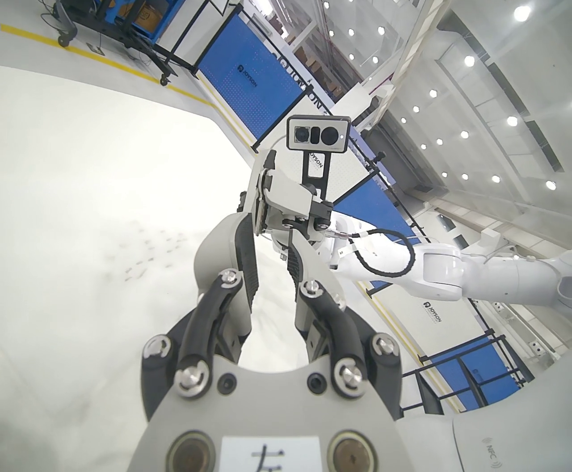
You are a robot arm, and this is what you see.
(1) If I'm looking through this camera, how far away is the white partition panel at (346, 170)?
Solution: 115.0 inches
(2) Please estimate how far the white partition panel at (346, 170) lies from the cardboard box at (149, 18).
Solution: 116.3 inches
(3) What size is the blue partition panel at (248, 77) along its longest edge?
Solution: 55.3 inches
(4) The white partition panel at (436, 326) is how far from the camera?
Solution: 127.6 inches
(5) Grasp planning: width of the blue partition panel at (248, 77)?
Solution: 35.4 inches
